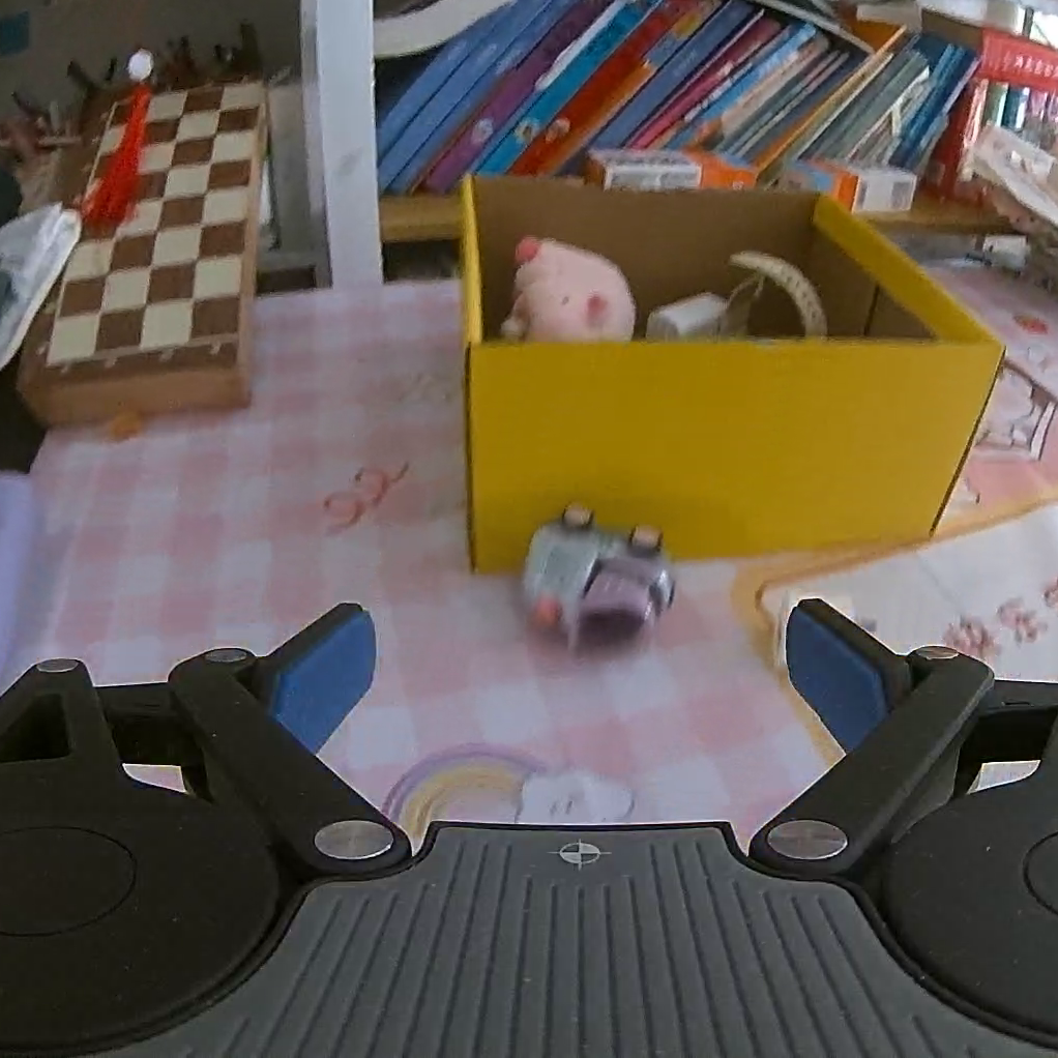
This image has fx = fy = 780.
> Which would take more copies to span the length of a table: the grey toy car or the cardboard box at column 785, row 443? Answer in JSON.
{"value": "the grey toy car"}
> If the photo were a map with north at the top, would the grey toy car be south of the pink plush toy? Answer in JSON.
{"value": "yes"}
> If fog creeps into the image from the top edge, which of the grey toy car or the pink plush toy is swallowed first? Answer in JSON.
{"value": "the pink plush toy"}
